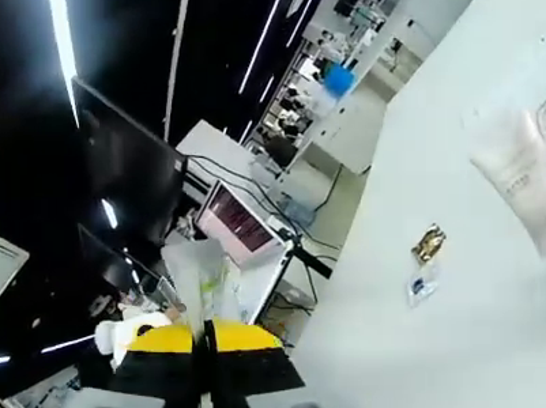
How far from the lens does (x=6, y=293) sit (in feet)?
7.752

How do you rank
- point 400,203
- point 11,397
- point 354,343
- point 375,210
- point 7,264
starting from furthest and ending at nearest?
point 11,397 > point 7,264 > point 375,210 > point 400,203 > point 354,343

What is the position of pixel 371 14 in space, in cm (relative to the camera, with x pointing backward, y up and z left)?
(-372.8, 297.6, -178.9)

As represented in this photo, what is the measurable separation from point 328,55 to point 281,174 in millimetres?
2900

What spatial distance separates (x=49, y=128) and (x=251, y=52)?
3662mm

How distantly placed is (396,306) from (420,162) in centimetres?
36.0

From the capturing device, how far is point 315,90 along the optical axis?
2.910m

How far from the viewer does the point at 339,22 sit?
4543 mm

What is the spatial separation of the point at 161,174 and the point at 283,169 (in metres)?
3.290

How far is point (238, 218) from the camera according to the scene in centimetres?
75.7

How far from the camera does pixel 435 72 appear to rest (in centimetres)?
76.1

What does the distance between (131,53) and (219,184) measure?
2459mm

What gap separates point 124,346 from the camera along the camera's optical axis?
0.217 metres

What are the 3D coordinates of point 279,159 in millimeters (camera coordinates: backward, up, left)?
(-3827, 589, -99)

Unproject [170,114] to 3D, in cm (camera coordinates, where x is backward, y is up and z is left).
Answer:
(-384.8, 131.5, 145.5)

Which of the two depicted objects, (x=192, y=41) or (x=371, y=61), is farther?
(x=192, y=41)

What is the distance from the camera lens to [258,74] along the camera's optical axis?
210.71 inches

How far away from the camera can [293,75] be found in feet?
17.891

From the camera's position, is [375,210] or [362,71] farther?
[362,71]

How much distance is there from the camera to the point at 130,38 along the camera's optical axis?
6.984 feet

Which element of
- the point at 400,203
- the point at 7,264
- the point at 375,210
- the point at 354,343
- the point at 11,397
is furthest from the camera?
the point at 11,397

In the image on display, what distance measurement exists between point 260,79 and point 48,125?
14.467 ft

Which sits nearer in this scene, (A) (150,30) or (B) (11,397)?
(A) (150,30)
